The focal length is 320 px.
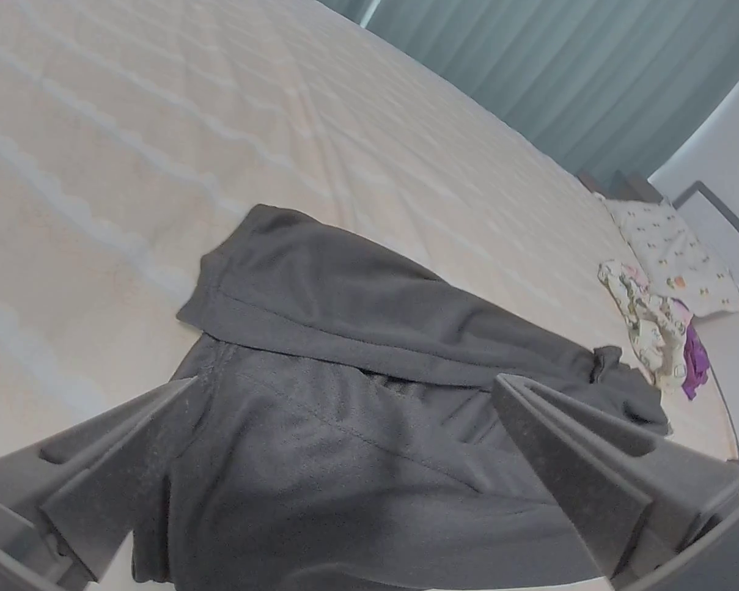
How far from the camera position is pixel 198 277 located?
0.542 ft

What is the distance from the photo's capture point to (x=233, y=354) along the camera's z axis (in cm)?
15.4

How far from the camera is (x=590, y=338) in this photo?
1.348 feet

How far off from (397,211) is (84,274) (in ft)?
0.875

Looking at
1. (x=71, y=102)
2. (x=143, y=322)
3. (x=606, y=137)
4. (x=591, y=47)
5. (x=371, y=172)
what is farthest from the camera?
(x=606, y=137)

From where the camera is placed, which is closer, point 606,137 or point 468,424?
point 468,424

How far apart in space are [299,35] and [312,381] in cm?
68.8

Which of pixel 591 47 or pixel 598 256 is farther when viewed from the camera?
pixel 591 47

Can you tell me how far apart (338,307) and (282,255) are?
0.047m

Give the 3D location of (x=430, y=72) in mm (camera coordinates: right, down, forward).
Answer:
(237, -796, 965)

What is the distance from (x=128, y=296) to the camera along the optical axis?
14.3 centimetres

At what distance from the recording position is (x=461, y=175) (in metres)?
0.473

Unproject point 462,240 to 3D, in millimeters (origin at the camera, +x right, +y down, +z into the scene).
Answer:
(108, -61, 358)

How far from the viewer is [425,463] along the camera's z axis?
167 mm

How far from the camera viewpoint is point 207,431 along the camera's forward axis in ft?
0.419

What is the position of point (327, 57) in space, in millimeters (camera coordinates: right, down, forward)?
(-77, -456, 499)

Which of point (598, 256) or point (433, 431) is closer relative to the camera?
point (433, 431)

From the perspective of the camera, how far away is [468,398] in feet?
0.709

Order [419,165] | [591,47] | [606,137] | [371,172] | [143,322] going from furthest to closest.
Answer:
[606,137] → [591,47] → [419,165] → [371,172] → [143,322]

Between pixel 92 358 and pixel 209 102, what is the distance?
26.3 centimetres

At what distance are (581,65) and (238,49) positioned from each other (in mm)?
1595

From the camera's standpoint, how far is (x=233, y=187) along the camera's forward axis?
0.220 meters

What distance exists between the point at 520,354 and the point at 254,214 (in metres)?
0.247
